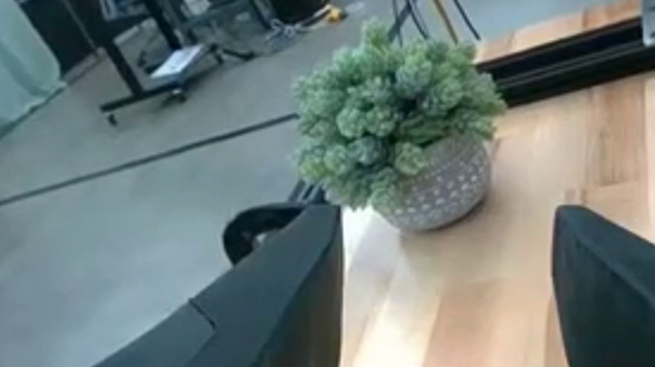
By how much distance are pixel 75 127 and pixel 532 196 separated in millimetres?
4744

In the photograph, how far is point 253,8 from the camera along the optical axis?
449.7 cm

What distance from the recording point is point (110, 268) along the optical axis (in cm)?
294.2

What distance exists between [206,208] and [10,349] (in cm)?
80.6

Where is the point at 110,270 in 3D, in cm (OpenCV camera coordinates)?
(-78.6, 30.9, 292.2)

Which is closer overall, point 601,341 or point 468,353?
point 601,341

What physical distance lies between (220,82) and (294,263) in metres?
4.339

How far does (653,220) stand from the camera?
458 millimetres

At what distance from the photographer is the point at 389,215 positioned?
1.819 ft

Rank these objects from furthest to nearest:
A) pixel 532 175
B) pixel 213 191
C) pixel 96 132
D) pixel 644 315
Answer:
pixel 96 132, pixel 213 191, pixel 532 175, pixel 644 315

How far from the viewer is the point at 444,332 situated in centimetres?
46.7

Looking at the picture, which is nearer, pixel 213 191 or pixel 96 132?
pixel 213 191

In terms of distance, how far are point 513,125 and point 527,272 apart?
197mm

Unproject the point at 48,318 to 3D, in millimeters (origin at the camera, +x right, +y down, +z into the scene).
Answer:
(-969, 462, 2825)

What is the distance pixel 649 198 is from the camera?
1.564 ft

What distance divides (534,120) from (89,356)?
7.067ft

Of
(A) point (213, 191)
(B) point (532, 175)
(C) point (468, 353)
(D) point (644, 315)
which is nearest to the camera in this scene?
(D) point (644, 315)

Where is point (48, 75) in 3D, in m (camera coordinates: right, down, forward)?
(-1.829, -0.724, 5.156)

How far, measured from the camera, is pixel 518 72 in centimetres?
70.0

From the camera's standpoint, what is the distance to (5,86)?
194.78 inches

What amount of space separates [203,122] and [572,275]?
383.0cm

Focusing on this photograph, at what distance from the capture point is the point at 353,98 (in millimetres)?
518

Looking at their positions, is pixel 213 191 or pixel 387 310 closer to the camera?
pixel 387 310
